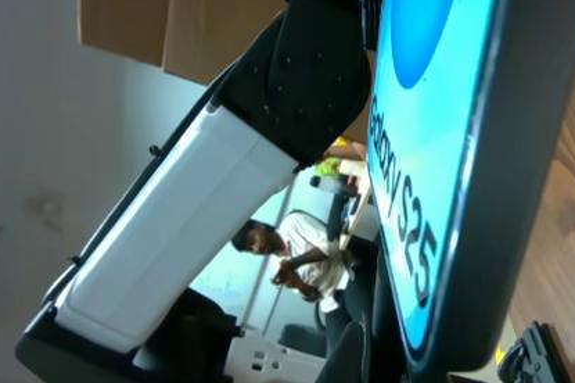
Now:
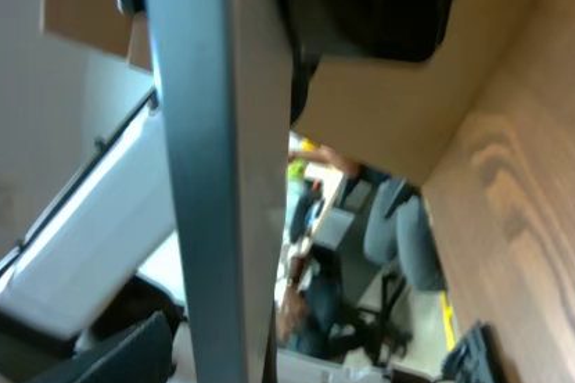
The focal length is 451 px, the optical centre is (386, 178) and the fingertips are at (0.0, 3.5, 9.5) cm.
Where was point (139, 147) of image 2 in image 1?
[197, 147]
